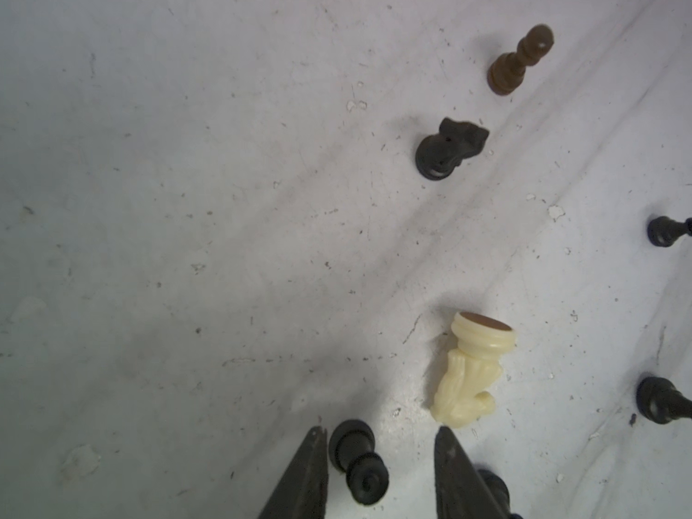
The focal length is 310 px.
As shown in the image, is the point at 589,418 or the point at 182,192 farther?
the point at 589,418

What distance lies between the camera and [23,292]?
0.101m

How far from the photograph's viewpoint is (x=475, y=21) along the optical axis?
137 mm

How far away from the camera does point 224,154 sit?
11.4 cm

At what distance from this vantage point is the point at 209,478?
106 millimetres

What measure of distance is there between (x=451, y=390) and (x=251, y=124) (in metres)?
0.118

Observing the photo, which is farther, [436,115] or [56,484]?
[436,115]

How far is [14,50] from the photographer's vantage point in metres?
0.105

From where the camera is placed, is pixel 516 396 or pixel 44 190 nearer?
pixel 44 190

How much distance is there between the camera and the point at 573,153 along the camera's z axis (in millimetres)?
143

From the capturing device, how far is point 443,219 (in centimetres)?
12.8

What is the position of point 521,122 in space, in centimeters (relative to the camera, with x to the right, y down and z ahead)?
(8.2, -5.9, 13.8)

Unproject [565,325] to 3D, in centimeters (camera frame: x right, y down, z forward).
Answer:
(10.3, 2.9, 13.6)

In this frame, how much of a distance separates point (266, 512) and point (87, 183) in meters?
0.104

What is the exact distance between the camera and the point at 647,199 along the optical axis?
0.151m

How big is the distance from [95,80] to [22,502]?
0.120m

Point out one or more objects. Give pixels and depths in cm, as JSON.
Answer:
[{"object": "fallen black pawn", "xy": [356, 461], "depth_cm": 9.8}, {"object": "black knight", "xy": [449, 150], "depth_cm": 11.3}, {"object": "cream knight", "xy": [471, 370], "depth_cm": 11.1}]

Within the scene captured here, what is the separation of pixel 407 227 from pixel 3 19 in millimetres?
141
